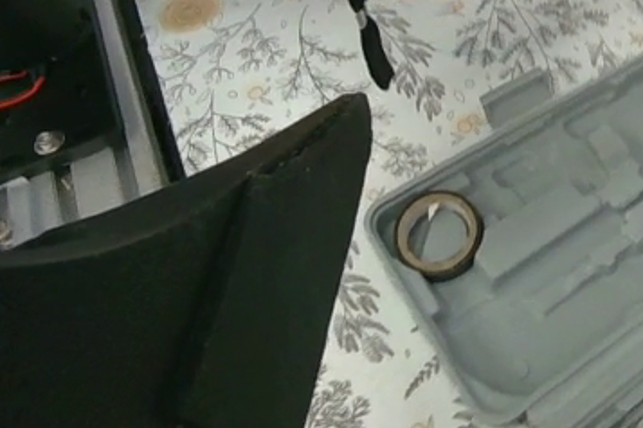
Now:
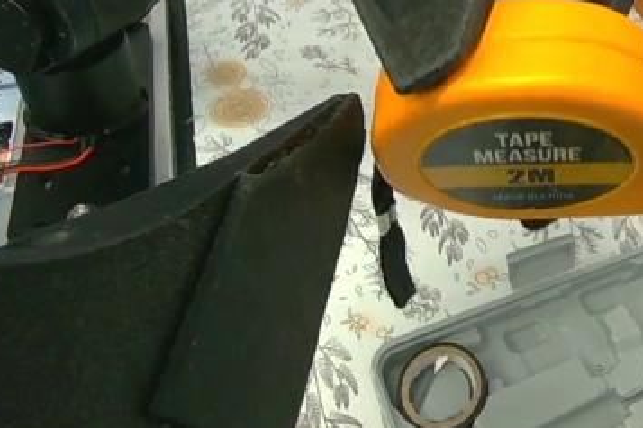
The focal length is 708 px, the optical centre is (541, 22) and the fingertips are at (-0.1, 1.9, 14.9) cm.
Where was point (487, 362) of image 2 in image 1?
[479, 201]
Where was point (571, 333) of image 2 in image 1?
[559, 160]
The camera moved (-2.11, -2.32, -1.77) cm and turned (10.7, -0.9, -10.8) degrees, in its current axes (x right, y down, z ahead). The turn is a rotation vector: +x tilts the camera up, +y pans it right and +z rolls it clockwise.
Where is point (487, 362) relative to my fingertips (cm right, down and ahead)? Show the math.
In image 1: (479, 201)
Lens distortion: small
Corrected for the turn = (479, 201) rotated by (-10.7, 0.9, 10.8) degrees = (439, 334)
Parallax in x = 439 - 487 = -48 px
Pixels from centre = 439 - 541 = -102 px
Depth = (focal length × move right - pixels from centre × move ahead) / parallax = (708 × (-2.11) - (-102) × (-1.77)) / (-48) = (-1493.88 - 180.54) / (-48) = -1674.42 / (-48) = 34.9 cm
Right of the camera ≈ -2.7 cm
Down from the camera ≈ 16.9 cm
Offset = (right, down, depth) - fingertips = (-2.7, 16.9, 34.9) - (-0.1, 1.9, 14.9) = (-2.6, 15.0, 20.0) cm
Between the fingers? no
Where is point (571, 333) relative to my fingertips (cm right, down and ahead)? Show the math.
In image 1: (559, 160)
Lens distortion: small
Corrected for the turn = (559, 160) rotated by (-10.7, 0.9, 10.8) degrees = (531, 306)
Parallax in x = 531 - 571 = -40 px
Pixels from centre = 531 - 541 = -10 px
Depth = (focal length × move right - pixels from centre × move ahead) / parallax = (708 × (-2.11) - (-10) × (-1.77)) / (-40) = (-1493.88 - 17.7) / (-40) = -1511.58 / (-40) = 37.8 cm
Right of the camera ≈ 1.6 cm
Down from the camera ≈ 16.8 cm
Offset = (right, down, depth) - fingertips = (1.6, 16.8, 37.8) - (-0.1, 1.9, 14.9) = (1.7, 14.9, 22.9) cm
Between the fingers? no
